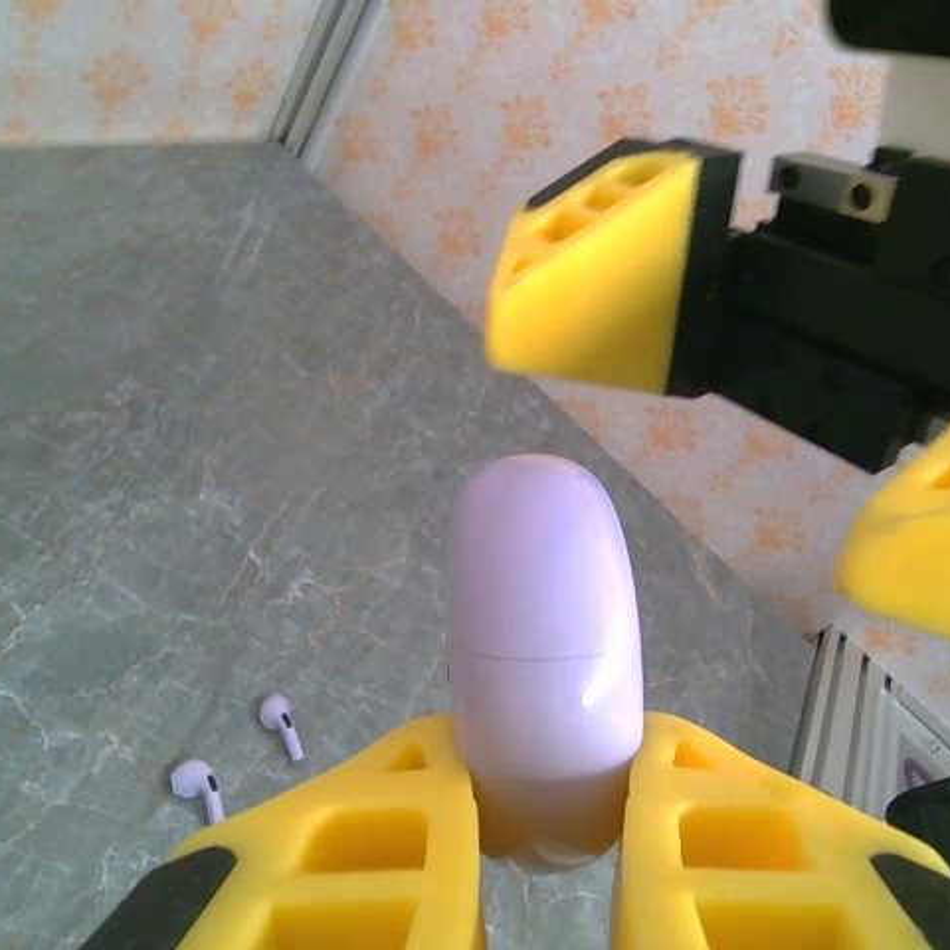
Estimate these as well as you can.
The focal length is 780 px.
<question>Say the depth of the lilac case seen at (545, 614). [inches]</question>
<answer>approximately 3.0 inches</answer>
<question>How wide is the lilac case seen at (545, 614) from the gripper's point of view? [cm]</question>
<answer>approximately 1.9 centimetres</answer>
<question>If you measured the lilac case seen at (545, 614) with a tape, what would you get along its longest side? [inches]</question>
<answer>approximately 1.7 inches</answer>
